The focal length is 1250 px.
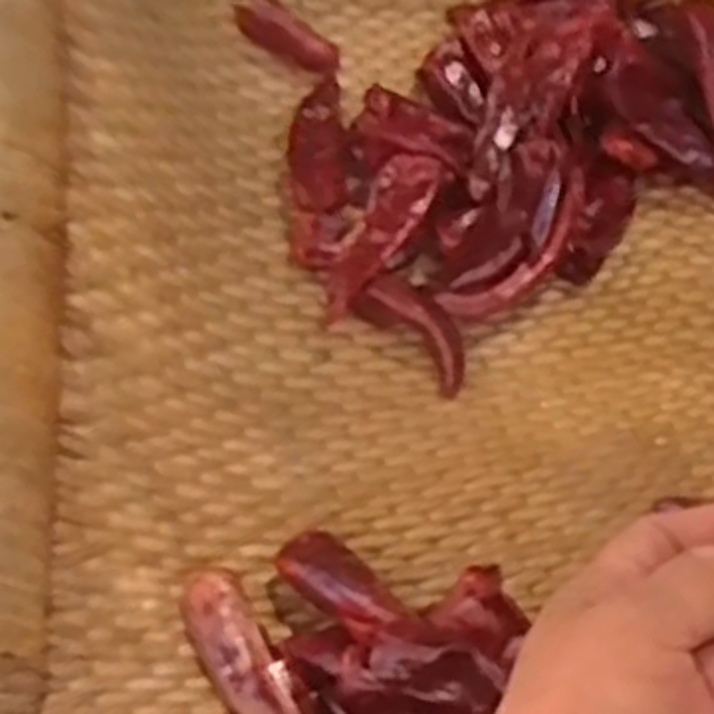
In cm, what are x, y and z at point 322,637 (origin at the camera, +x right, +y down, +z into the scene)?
(-1.3, 10.0, 44.3)

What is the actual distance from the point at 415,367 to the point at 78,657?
199 mm

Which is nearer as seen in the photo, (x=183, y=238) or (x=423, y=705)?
(x=423, y=705)

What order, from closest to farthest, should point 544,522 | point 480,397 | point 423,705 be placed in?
point 423,705 < point 544,522 < point 480,397

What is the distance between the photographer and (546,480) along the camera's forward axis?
0.494m

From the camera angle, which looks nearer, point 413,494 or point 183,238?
point 413,494

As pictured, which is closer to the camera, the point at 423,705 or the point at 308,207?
the point at 423,705

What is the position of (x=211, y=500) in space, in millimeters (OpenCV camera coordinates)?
(-54, 55, 478)

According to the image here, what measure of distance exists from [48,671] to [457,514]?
166 mm

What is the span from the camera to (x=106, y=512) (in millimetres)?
442

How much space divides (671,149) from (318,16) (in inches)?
7.58

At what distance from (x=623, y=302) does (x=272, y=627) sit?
22.2 centimetres

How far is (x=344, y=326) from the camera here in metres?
0.546

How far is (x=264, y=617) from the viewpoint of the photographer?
446 millimetres

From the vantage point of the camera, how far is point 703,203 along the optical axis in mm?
589

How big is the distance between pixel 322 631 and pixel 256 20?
30.6cm

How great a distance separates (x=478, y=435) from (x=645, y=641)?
23.1cm

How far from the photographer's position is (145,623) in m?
0.427

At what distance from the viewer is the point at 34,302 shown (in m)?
0.453

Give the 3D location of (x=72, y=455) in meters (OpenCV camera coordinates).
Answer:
(-0.097, 0.035, 0.446)

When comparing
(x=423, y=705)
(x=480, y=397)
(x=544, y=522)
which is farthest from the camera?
(x=480, y=397)

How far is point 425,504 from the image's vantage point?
1.601ft

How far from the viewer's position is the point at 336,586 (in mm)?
421
